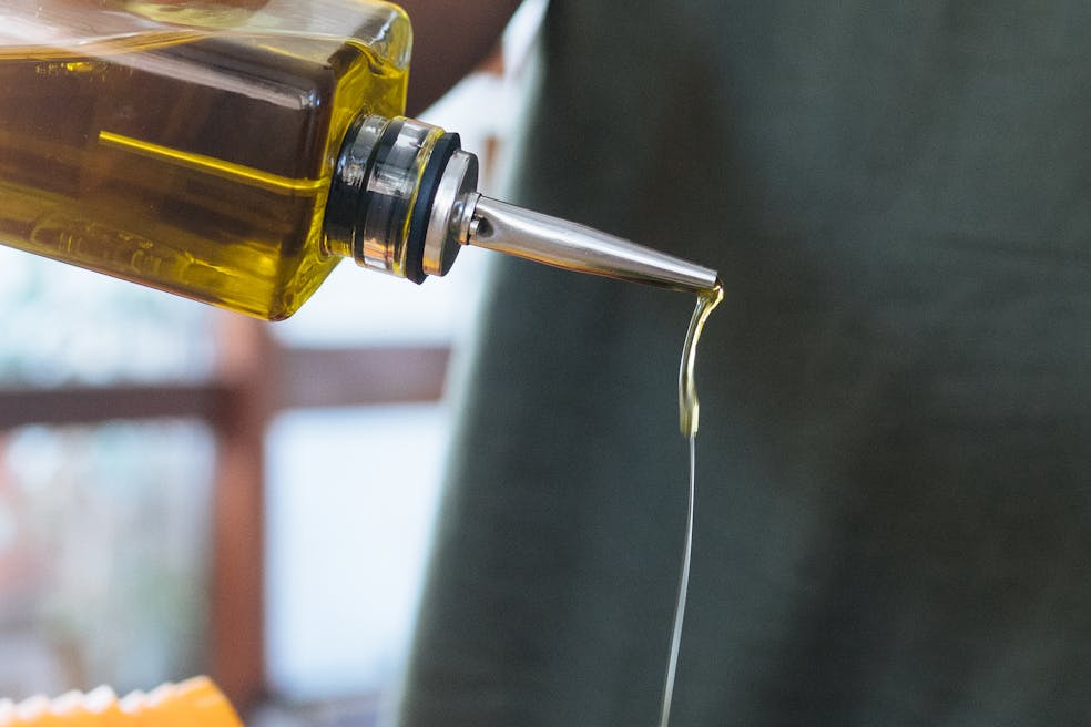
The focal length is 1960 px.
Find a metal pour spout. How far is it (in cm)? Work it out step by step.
Position in the image: (541, 238)
Endpoints: (432, 206), (714, 286)
Size in pixels = sqrt((714 - 432)^2 + (286 - 206)^2) = 293 px
Real size: about 6.8 cm
Distance from the camera = focal length * real size / size in pixels = 1960 * 6.8 / 293 = 45.5 cm
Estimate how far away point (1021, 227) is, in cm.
58.9
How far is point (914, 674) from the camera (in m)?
0.617
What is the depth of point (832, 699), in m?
0.628
